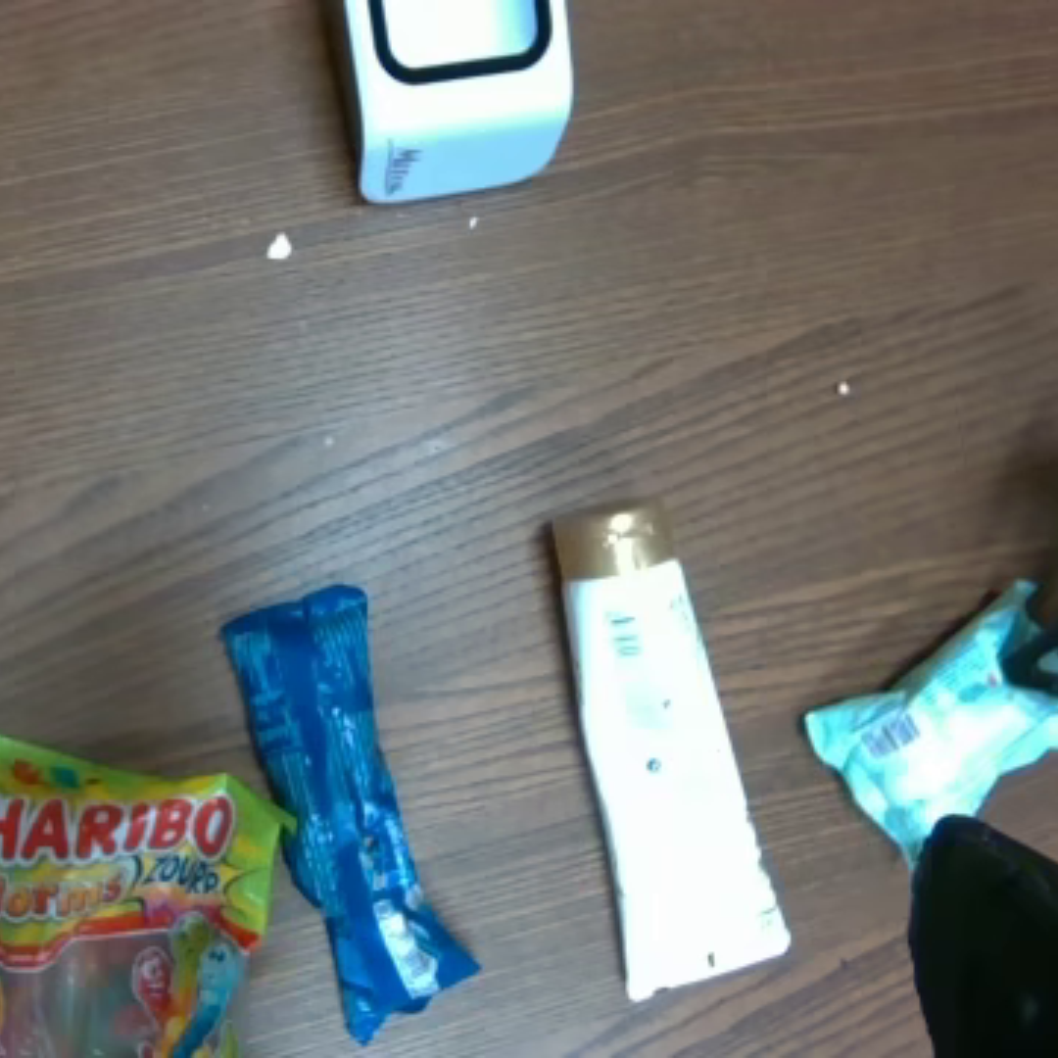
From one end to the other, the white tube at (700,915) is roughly 21.5 cm.
